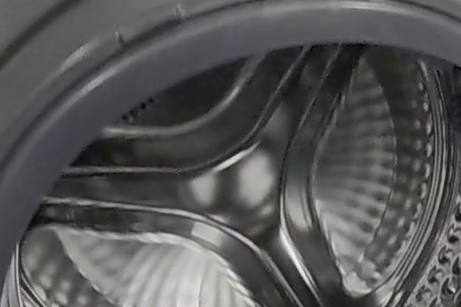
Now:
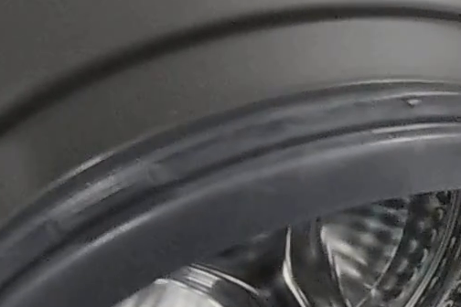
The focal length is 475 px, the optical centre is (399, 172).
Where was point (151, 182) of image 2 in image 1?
[175, 23]
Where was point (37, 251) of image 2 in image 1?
[104, 62]
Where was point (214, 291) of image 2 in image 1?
[220, 249]
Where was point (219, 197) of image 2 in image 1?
[214, 34]
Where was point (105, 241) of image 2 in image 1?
[146, 56]
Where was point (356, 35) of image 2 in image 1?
out of view
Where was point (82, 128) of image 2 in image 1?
out of view
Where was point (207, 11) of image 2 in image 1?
out of view
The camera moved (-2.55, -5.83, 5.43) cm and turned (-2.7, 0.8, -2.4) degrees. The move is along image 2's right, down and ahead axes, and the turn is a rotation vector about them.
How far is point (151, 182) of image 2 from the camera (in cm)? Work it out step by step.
Match in image 1: (175, 23)
Lens distortion: too large to triangulate
Estimated depth ≈ 8.0 cm
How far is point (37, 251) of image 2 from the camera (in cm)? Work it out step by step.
Match in image 1: (104, 62)
Lens distortion: too large to triangulate
Estimated depth ≈ 7.3 cm
